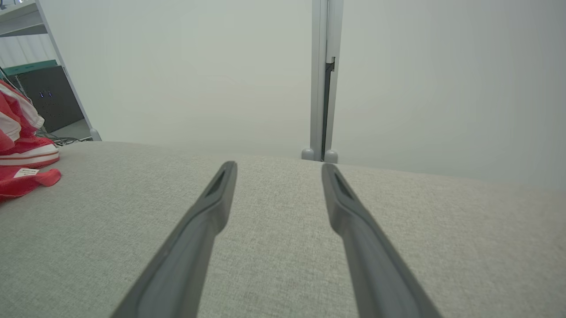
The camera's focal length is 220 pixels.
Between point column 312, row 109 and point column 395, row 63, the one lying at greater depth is point column 312, row 109.
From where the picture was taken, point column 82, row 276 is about 19 centimeters away.
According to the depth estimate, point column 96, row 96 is 84 centimeters from the camera.
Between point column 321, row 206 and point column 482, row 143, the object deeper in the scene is point column 482, row 143.
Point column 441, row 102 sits 50 centimeters from the camera.
